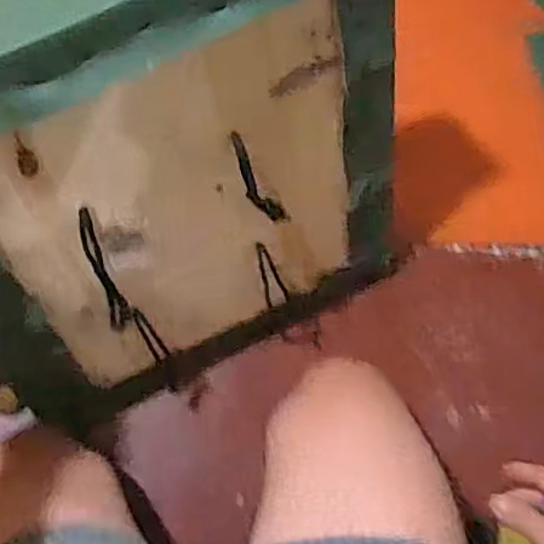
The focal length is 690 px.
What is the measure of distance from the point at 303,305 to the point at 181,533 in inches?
12.78

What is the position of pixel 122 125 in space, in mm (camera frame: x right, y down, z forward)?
(-126, -124, 569)

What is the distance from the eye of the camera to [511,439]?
926mm

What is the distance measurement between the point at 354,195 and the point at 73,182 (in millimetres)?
331

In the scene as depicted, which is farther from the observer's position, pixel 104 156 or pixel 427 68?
pixel 427 68

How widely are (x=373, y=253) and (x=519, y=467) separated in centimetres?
33.6

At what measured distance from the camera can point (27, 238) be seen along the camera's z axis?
60.0cm

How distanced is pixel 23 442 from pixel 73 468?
0.06 meters

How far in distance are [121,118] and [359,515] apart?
0.43 m

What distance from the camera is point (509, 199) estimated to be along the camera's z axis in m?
1.00

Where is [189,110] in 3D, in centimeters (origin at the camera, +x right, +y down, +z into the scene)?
(-7.2, -14.1, 59.1)

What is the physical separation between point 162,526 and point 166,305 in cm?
30.2

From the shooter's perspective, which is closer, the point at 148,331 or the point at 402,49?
the point at 148,331

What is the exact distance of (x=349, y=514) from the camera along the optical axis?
0.69 meters

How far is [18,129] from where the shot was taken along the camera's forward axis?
0.52 metres

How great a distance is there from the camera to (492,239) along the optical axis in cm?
98.7

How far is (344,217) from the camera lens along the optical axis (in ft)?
2.61

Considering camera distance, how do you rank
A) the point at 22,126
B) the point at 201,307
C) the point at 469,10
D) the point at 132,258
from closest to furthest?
the point at 22,126
the point at 132,258
the point at 201,307
the point at 469,10

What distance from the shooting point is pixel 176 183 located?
65.3cm

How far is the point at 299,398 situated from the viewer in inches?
30.57

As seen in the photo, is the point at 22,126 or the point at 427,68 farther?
the point at 427,68

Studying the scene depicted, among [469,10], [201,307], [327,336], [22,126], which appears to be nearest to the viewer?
[22,126]

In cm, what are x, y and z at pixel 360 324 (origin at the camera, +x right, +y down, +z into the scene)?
(11.4, 6.6, 92.4)
